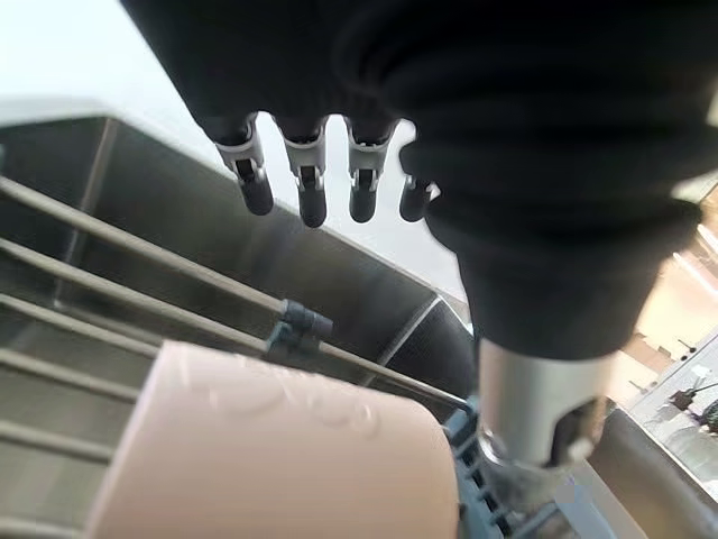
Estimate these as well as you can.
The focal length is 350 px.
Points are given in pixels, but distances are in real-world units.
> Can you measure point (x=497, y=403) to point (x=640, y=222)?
0.045 m.
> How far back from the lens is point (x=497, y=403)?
0.076 m.
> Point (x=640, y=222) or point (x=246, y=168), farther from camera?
Point (x=246, y=168).
